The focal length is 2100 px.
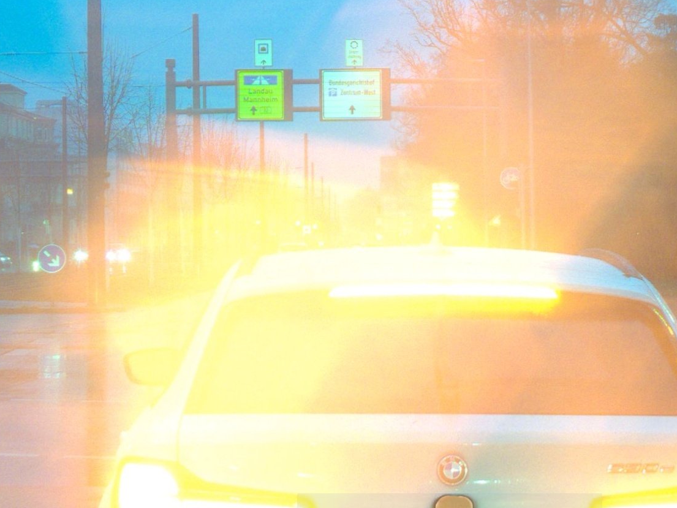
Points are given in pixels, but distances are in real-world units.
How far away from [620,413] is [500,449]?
30 centimetres

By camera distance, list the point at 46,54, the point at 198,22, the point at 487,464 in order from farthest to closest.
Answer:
the point at 198,22
the point at 46,54
the point at 487,464

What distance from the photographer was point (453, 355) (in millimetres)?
4909

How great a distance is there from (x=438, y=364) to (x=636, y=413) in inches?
18.7

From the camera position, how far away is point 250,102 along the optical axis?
227ft

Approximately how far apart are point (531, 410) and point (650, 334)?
331mm

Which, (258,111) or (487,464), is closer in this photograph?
(487,464)

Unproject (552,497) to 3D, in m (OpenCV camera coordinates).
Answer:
(0.49, 0.56, 4.85)

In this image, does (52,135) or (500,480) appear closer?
(500,480)

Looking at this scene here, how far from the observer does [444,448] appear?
4885mm

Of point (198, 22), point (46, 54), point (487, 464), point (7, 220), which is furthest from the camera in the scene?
point (198, 22)

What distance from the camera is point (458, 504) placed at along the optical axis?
488 cm

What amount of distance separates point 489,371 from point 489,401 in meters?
0.07

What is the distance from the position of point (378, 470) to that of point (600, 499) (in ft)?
1.70

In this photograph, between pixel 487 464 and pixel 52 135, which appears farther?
pixel 52 135

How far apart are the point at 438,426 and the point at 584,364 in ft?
1.21

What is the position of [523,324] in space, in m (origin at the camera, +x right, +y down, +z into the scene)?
(0.43, 0.16, 4.86)

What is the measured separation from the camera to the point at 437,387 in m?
4.90

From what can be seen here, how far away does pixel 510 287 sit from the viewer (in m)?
5.13

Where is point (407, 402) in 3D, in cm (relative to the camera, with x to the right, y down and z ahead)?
(16, 34, 488)

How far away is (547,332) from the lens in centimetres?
491

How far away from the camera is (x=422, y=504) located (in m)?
4.86

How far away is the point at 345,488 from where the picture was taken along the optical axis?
4869 millimetres
